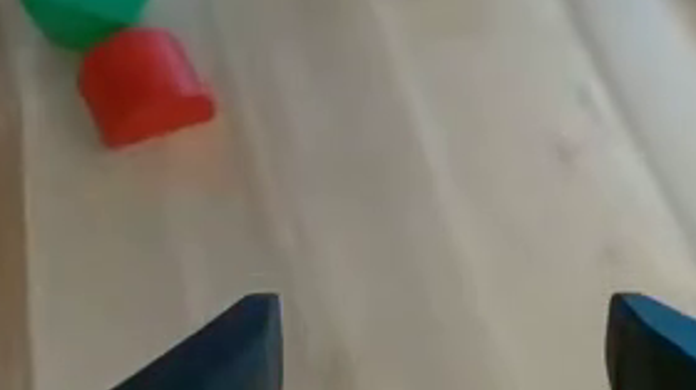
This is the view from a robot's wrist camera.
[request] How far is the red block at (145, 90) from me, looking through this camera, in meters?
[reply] 0.256 m.
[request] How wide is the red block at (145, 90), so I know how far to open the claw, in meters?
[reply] 0.035 m.
